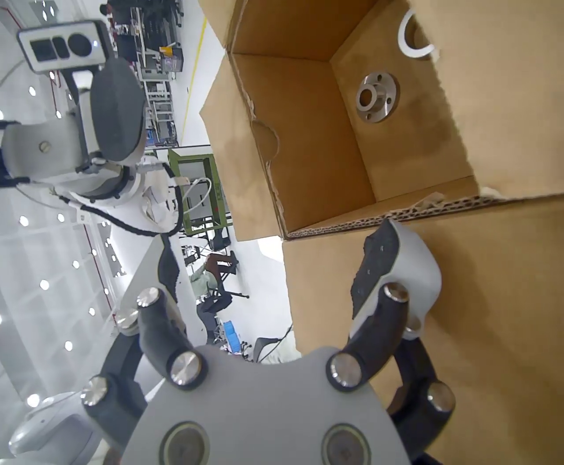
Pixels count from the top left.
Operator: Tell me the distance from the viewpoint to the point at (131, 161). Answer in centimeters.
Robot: 13.2
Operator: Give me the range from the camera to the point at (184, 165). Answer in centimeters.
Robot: 169.8
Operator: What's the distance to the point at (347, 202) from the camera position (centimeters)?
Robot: 27.8
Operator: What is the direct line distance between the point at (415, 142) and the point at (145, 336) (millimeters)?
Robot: 287
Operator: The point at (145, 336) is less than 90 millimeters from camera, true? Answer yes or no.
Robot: Yes.
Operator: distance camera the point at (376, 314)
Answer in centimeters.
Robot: 7.1
